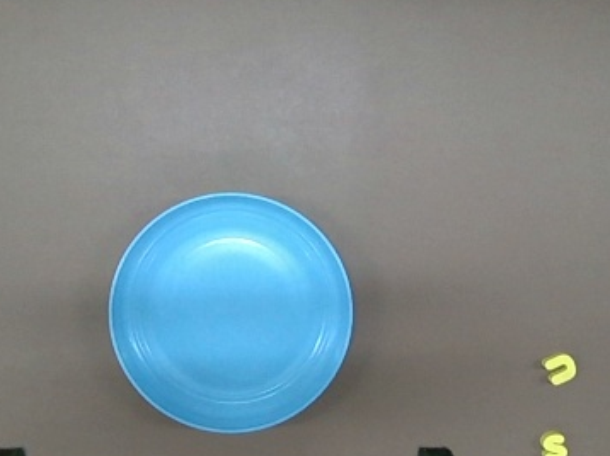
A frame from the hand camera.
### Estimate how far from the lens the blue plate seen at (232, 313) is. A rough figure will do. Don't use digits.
fifty-six centimetres

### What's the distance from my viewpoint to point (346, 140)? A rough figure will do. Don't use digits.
fifty-six centimetres

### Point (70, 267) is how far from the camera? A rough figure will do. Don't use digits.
fifty-five centimetres

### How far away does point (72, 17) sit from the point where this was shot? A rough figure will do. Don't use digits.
fifty-four centimetres

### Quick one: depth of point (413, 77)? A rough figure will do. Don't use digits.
fifty-six centimetres

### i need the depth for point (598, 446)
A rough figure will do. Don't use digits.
fifty-nine centimetres

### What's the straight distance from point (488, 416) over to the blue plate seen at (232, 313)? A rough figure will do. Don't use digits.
twenty-four centimetres

